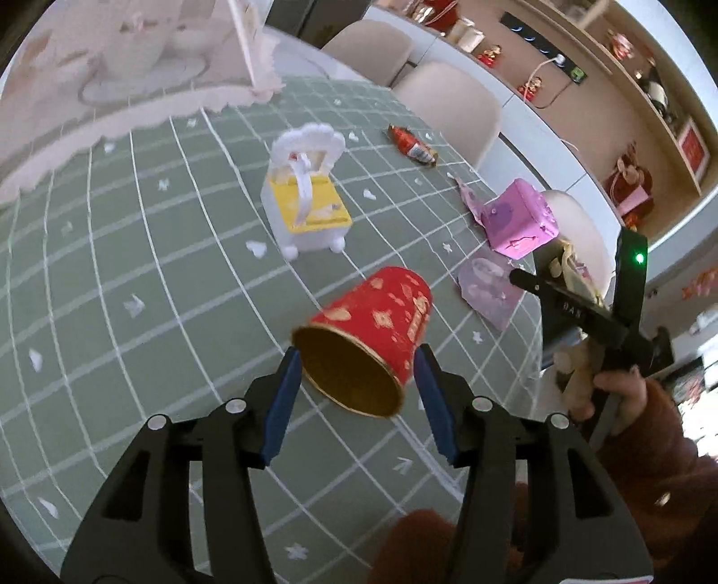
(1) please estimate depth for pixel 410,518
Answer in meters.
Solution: Somewhere near 0.145 meters.
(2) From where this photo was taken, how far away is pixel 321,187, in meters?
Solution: Pixel 321,187 sits about 0.218 meters away.
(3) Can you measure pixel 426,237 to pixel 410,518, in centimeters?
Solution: I get 27.2 centimeters.
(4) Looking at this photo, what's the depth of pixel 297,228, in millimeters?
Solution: Looks like 189 millimeters.
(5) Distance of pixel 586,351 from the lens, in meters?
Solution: Somewhere near 0.193 meters.
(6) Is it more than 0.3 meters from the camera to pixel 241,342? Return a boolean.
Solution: False
